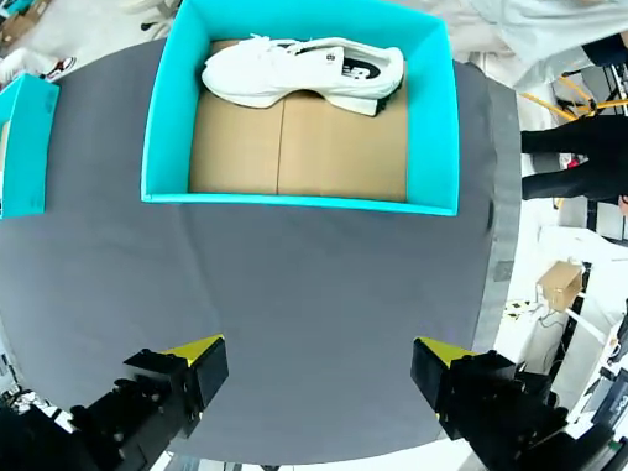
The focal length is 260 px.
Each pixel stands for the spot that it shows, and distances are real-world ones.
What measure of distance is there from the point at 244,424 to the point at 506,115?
91.0 cm

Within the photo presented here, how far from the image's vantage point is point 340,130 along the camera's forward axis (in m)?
0.388

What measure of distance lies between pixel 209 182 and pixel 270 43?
225 millimetres

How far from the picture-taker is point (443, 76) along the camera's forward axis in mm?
280

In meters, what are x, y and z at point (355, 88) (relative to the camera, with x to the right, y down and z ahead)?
(0.054, -0.197, 0.304)

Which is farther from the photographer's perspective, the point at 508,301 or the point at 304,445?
the point at 508,301

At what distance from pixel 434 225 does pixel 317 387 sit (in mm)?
383

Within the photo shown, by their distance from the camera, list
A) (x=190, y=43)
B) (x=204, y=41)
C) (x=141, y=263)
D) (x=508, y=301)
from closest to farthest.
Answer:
(x=190, y=43) → (x=204, y=41) → (x=141, y=263) → (x=508, y=301)

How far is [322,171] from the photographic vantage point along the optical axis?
0.392 m

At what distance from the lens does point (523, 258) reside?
1365mm

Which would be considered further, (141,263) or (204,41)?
(141,263)

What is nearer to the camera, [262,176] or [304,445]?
[262,176]

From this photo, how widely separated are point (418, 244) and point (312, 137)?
0.836 feet

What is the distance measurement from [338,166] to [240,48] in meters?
0.235

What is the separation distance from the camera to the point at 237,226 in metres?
0.395

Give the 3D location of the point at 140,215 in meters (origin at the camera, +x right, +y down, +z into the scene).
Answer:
(-0.297, -0.037, 0.373)

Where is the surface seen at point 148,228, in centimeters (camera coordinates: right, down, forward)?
(-28.0, -1.5, 37.8)

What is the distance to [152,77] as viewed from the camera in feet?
1.115

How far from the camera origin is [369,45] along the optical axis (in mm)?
354

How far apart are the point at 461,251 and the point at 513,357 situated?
1968 mm

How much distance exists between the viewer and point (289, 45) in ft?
0.929

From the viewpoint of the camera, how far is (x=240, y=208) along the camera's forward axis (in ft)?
1.286

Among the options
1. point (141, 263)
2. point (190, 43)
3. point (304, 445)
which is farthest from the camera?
point (304, 445)
